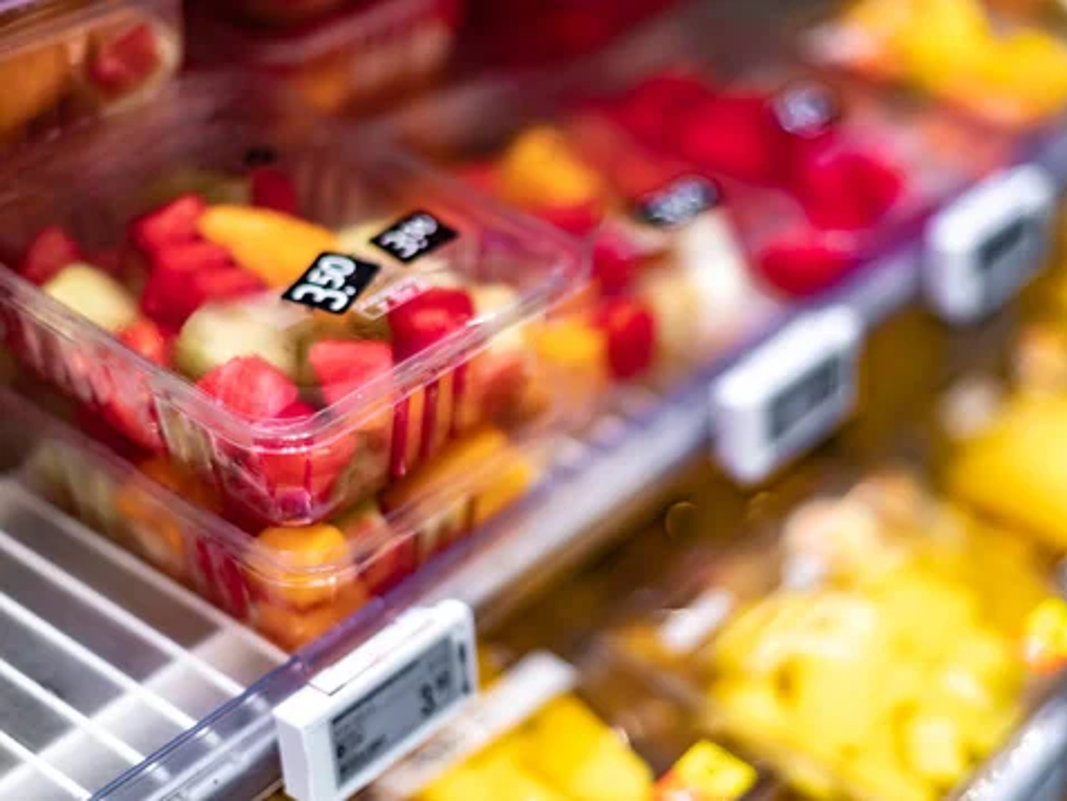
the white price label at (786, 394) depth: 0.866 meters
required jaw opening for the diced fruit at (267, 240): 0.020 meters
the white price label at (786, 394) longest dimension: 0.068 meters
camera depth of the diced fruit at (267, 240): 0.782 meters
